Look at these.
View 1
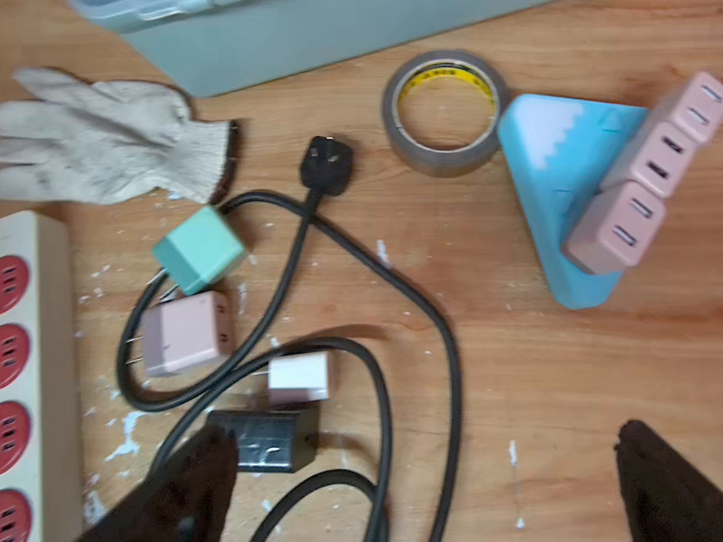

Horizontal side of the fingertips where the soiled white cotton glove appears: left
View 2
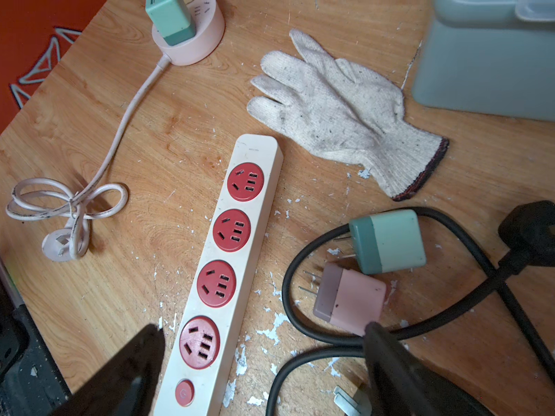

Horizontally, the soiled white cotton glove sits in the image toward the right.
